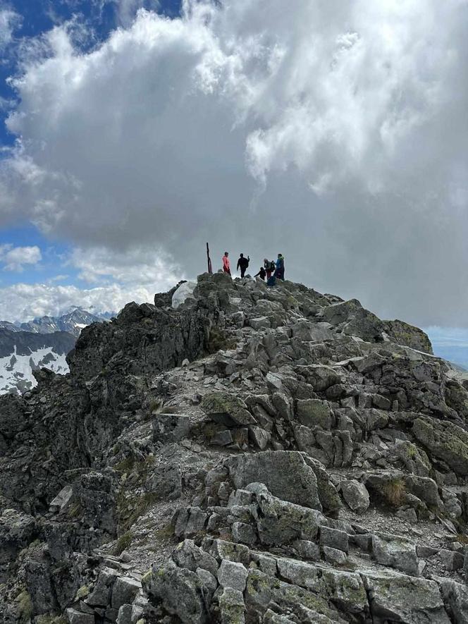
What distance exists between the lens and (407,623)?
8.70 meters

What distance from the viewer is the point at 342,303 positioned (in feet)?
143

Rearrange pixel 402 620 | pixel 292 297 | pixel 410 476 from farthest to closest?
pixel 292 297
pixel 410 476
pixel 402 620

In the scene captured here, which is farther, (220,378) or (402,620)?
(220,378)

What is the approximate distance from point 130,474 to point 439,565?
1243 centimetres

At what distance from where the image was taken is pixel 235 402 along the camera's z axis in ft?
61.5

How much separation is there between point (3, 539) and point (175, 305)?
3036 centimetres

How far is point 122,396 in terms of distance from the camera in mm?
27344

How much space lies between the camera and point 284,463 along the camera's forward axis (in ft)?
43.4

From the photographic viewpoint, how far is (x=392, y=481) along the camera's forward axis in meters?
15.8

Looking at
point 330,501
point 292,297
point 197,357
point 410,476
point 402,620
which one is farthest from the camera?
point 292,297

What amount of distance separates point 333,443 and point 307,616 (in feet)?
35.3

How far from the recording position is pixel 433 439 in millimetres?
20250

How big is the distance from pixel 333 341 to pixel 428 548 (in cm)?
2067

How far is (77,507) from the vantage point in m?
18.2

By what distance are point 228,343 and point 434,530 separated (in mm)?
18615

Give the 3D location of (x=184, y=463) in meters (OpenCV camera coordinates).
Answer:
(-2.17, 6.62, 16.19)

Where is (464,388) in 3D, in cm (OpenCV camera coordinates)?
(1596, 533, 2569)

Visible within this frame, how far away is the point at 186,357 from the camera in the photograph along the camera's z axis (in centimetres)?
3033

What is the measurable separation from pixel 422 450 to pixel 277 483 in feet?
35.2

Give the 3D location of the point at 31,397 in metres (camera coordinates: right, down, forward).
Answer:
(-23.66, 9.96, 43.25)

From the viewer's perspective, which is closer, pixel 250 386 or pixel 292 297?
pixel 250 386

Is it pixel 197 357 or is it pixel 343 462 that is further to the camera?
pixel 197 357
